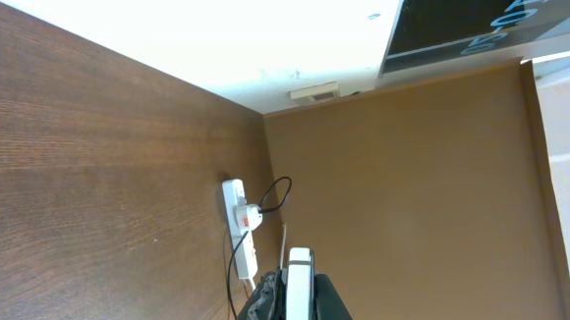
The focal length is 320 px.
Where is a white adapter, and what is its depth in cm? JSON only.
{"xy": [244, 215], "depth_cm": 62.9}
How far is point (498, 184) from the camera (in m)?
0.91
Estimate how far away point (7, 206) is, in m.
0.25
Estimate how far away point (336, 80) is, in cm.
77.4
